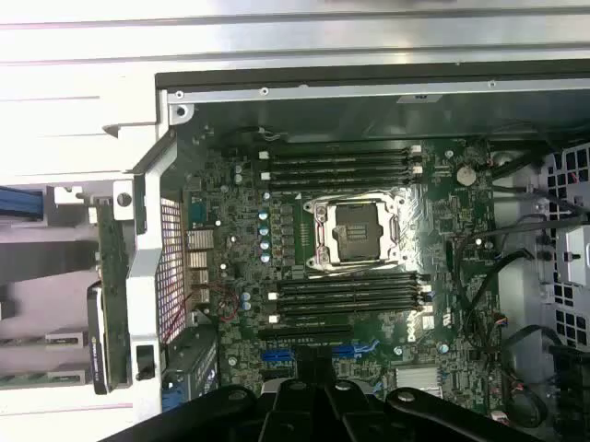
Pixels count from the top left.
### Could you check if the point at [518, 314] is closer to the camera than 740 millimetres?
yes

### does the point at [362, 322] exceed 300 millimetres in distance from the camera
yes

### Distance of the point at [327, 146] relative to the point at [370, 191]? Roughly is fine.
They're about 61 millimetres apart.

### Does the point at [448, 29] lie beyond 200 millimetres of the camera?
yes

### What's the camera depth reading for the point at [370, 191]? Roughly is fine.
I'd estimate 361 millimetres.

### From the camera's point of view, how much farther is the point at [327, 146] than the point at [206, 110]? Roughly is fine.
Depth difference is 137 millimetres.

